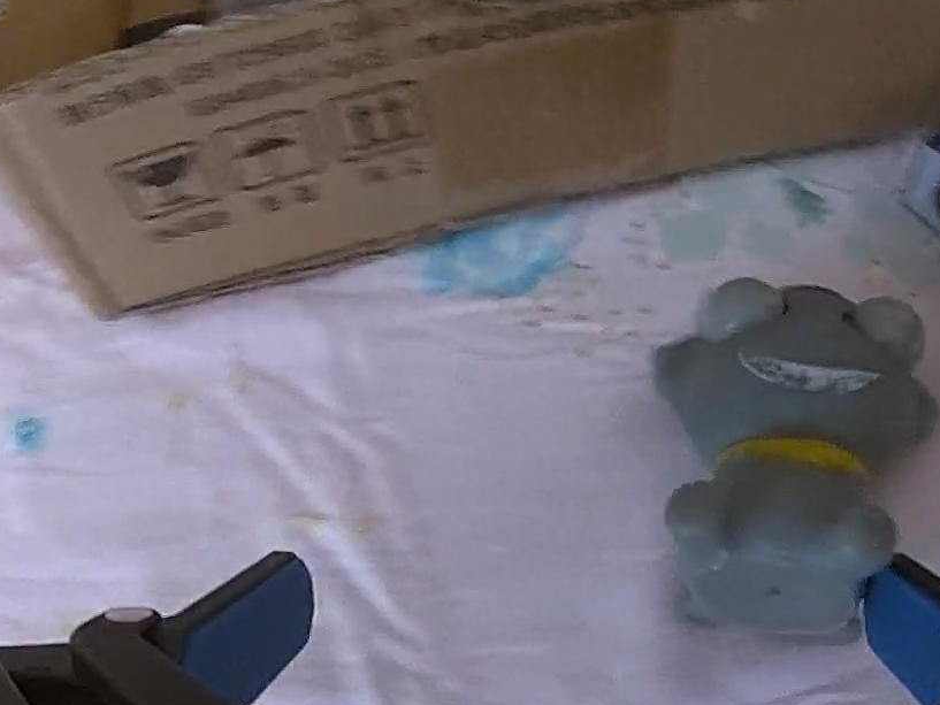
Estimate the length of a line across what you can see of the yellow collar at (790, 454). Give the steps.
True size ≈ 2.5 cm
Edge pixels: (722, 450), (859, 459)
Size in pixels = √((859 − 722)² + (459 − 450)²) = 137 px
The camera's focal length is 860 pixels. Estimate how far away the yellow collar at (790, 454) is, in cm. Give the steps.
Depth = focal length × true size / size in pixels = 860 × 2.5 / 137 = 15.7 cm
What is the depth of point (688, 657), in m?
0.162
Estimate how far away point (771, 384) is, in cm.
15.5
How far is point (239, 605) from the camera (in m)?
0.111
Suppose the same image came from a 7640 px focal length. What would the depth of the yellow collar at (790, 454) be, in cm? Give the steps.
Depth = focal length × true size / size in pixels = 7640 × 2.5 / 137 = 139.4 cm
